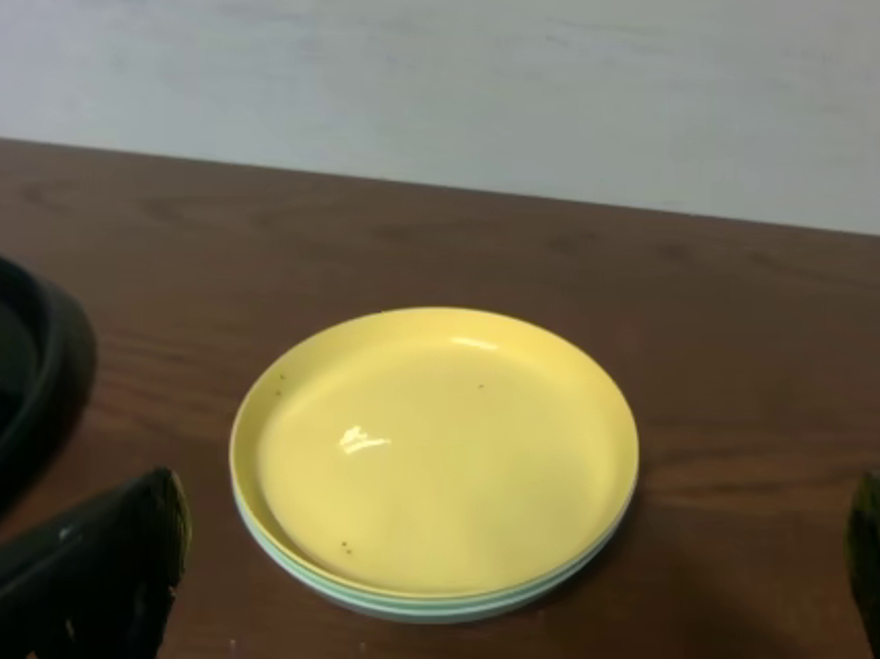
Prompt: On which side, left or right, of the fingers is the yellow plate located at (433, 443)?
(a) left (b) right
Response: (a) left

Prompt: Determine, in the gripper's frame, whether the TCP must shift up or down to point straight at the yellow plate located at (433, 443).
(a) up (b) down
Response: (b) down

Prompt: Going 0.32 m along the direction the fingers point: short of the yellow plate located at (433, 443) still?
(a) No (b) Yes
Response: (a) No

